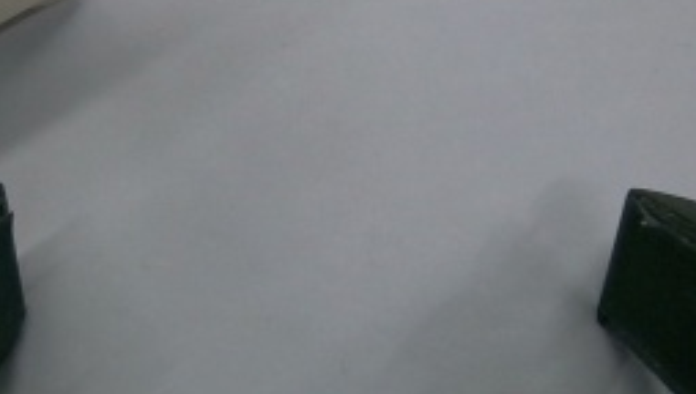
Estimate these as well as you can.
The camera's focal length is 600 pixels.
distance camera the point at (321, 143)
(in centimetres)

Somewhere near 11.1 centimetres.

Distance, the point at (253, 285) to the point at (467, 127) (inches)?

2.0 inches

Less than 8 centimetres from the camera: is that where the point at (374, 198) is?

no

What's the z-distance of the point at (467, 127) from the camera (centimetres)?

The depth is 11.8 centimetres.

